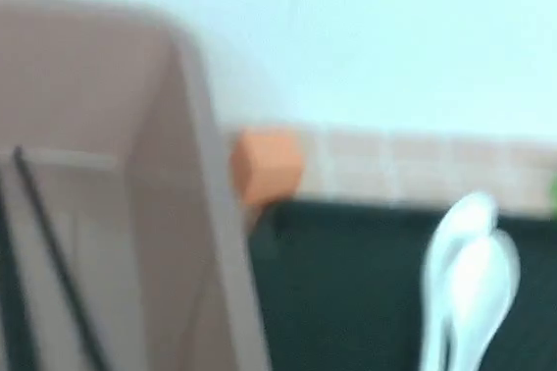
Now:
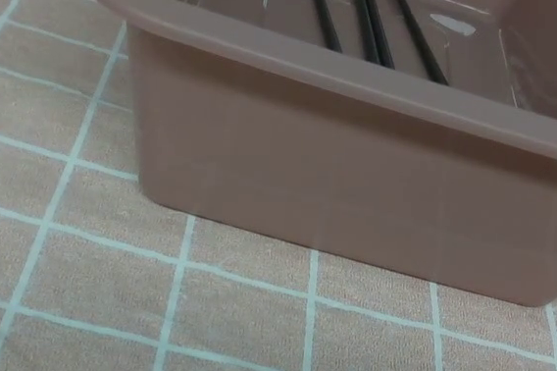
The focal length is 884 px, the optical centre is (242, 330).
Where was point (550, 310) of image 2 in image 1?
out of view
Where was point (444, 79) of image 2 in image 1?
[72, 268]
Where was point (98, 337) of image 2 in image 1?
out of view
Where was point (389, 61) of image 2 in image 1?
[19, 264]
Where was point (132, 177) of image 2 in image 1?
out of view
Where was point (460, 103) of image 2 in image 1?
out of view
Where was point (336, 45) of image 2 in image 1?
out of view
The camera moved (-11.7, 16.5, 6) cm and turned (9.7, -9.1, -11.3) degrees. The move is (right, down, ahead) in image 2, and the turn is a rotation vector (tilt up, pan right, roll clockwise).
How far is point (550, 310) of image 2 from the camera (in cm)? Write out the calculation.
Same point in image 1: out of view, so can't triangulate
Estimated depth ~ 34.8 cm
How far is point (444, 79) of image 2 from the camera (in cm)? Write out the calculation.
Same point in image 1: (72, 268)
Lens distortion: small
Corrected for the turn = (72, 268) rotated by (-9.7, 9.1, 11.3) degrees = (214, 399)
Shift in y = 399 - 79 = 320 px
Pixels from centre = 399 - 330 = 69 px
Depth = (focal length * move down - pixels from centre * move ahead) / shift = (884 * 16.5 - 69 * 6) / 320 = (14586 - 414) / 320 = 14172 / 320 = 44.3 cm
